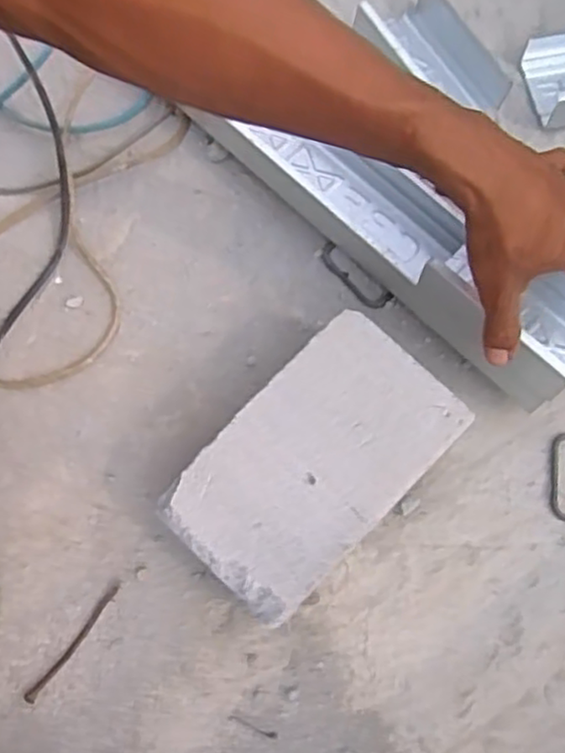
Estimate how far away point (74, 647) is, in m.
0.477
